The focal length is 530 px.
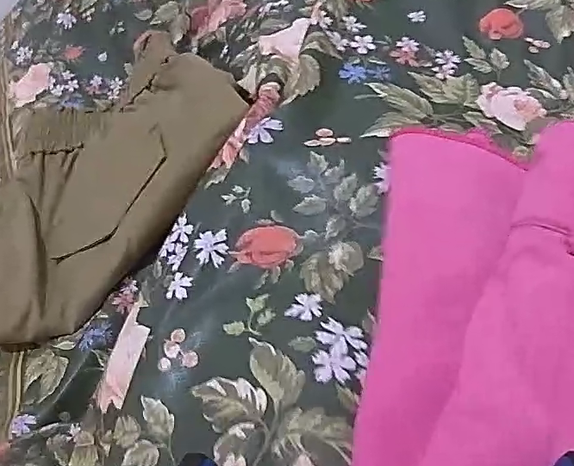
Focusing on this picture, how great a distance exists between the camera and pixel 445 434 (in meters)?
0.11

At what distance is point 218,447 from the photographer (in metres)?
0.15

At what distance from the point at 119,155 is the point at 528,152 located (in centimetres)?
27.4

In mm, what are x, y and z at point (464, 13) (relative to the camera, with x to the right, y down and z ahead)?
(99, -136, 287)

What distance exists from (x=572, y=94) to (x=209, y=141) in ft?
0.66

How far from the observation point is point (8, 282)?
0.34 m

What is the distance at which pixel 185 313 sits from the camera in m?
0.19

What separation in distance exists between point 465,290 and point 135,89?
0.35 meters

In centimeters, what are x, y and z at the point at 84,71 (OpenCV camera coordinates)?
(-20.7, -16.7, 49.2)

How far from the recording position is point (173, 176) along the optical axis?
315 mm

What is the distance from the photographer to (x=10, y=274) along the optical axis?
349 mm

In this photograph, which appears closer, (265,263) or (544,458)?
(544,458)

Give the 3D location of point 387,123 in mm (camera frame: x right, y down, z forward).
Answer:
(43, -49, 229)

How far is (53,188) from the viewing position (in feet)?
1.30

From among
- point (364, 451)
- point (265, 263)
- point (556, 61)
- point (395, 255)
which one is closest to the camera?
point (364, 451)

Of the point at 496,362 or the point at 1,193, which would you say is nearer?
the point at 496,362

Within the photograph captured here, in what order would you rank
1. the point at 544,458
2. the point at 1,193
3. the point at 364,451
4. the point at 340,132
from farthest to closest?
the point at 1,193
the point at 340,132
the point at 364,451
the point at 544,458

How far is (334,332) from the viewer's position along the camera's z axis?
16.6 cm

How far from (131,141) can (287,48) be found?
144 millimetres

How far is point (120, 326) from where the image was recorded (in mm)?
306

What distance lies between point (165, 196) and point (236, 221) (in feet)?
0.41

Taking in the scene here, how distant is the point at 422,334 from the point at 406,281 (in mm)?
18

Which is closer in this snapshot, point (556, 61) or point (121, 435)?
point (121, 435)
